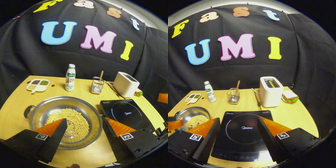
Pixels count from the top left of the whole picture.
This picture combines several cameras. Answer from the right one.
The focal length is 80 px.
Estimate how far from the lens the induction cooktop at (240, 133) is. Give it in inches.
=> It's 10.7 inches away.
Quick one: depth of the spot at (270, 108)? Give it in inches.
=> 19.7 inches, roughly.
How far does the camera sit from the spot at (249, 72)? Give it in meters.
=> Somewhere near 0.871 meters.
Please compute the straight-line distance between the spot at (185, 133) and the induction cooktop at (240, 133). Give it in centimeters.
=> Looks like 29.5 centimeters.
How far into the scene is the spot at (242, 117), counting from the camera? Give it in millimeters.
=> I'd say 370 millimeters.
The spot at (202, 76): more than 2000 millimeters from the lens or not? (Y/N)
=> N
